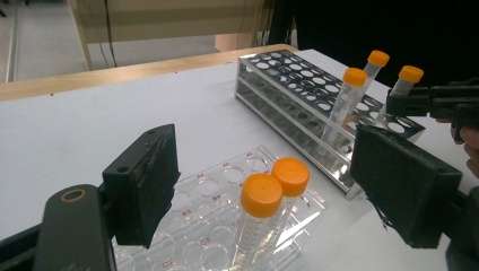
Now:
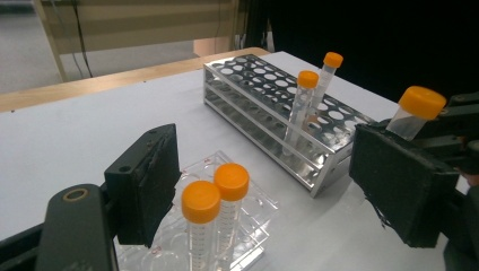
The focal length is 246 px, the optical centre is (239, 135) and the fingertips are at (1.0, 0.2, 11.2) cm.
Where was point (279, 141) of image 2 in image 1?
[316, 140]
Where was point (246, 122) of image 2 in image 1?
[280, 118]
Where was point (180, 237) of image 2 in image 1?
[219, 231]
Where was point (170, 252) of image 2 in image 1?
[216, 244]
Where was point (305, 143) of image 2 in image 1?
[344, 144]
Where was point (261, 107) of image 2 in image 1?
[299, 104]
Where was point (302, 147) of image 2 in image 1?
[340, 147]
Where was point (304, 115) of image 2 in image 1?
[345, 114]
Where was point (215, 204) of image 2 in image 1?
[278, 199]
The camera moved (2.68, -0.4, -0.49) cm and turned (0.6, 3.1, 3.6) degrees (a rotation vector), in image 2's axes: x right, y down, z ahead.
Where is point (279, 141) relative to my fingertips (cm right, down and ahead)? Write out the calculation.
Same point in image 1: (316, 140)
Lens distortion: small
Corrected for the turn = (316, 140) rotated by (-0.6, -3.1, -3.6) degrees = (302, 138)
Parallax in x = 302 − 279 = 23 px
Pixels from centre = 302 − 239 = 63 px
Depth = (focal length × move right − pixels from centre × move ahead) / parallax = (246 × 2.68 − 63 × (-0.49)) / 23 = (659.28 − (-30.87)) / 23 = 690.15 / 23 = 30.0 cm
Right of the camera = (x − centre x) × depth / focal length = (279 − 239) × 30.0 / 246 = 4.9 cm
Down from the camera = (y − centre y) × depth / focal length = (141 − 135) × 30.0 / 246 = 0.7 cm
From the fingertips = (right, down, depth) − fingertips = (4.9, 0.7, 30.0) − (1.0, 0.2, 11.2) = (3.9, 0.5, 18.8) cm
Would the fingertips close on that exact spot? no
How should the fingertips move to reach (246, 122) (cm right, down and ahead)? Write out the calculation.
Same point in image 1: (280, 118)
Lens distortion: small
Corrected for the turn = (280, 118) rotated by (-0.6, -3.1, -3.6) degrees = (265, 119)
Parallax in x = 265 − 246 = 19 px
Pixels from centre = 265 − 239 = 26 px
Depth = (focal length × move right − pixels from centre × move ahead) / parallax = (246 × 2.68 − 26 × (-0.49)) / 19 = (659.28 − (-12.74)) / 19 = 672.02 / 19 = 35.4 cm
Right of the camera = (x − centre x) × depth / focal length = (246 − 239) × 35.4 / 246 = 1.0 cm
Down from the camera = (y − centre y) × depth / focal length = (122 − 135) × 35.4 / 246 = -1.9 cm
From the fingertips = (right, down, depth) − fingertips = (1.0, -1.9, 35.4) − (1.0, 0.2, 11.2) = (0.0, -2.1, 24.2) cm
Would the fingertips close on that exact spot? no
